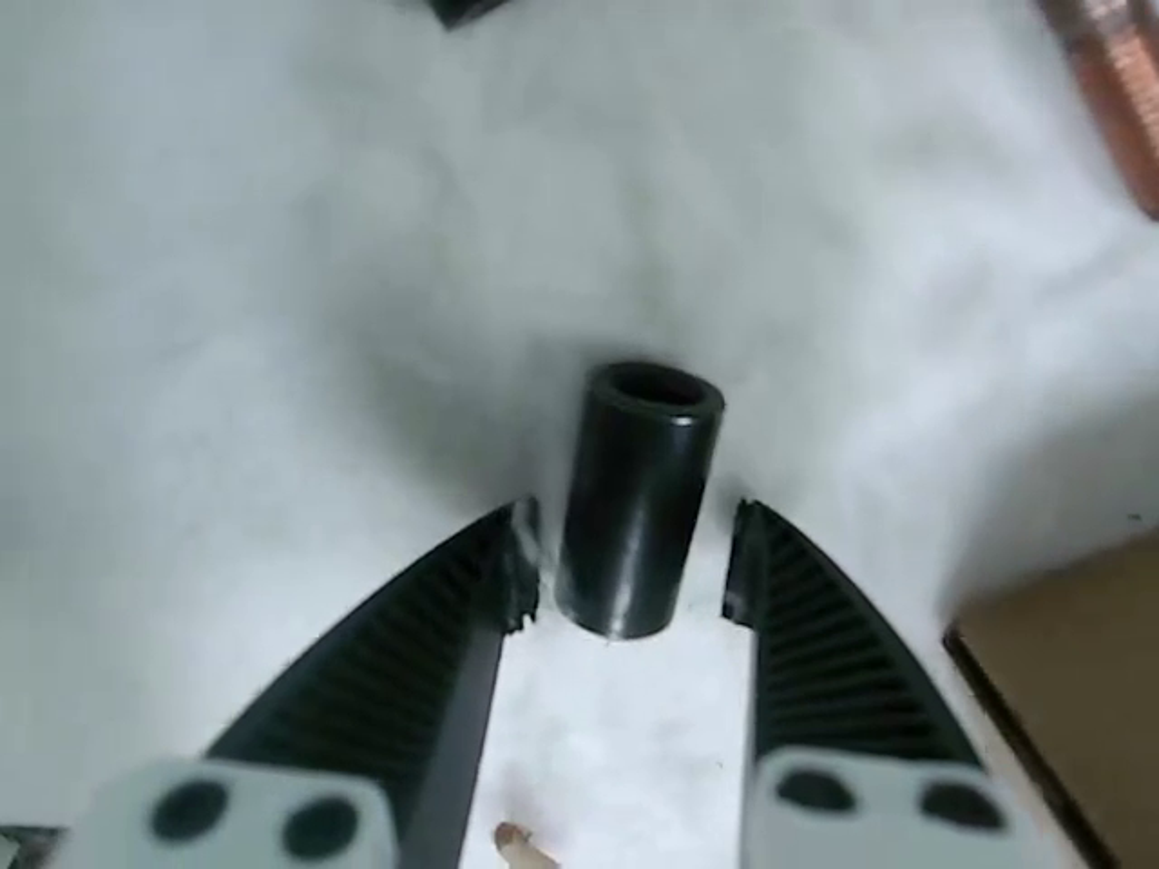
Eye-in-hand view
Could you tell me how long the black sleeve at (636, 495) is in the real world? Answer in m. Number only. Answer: 0.044
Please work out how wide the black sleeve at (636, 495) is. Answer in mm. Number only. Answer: 21
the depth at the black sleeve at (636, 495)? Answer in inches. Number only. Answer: 4.9
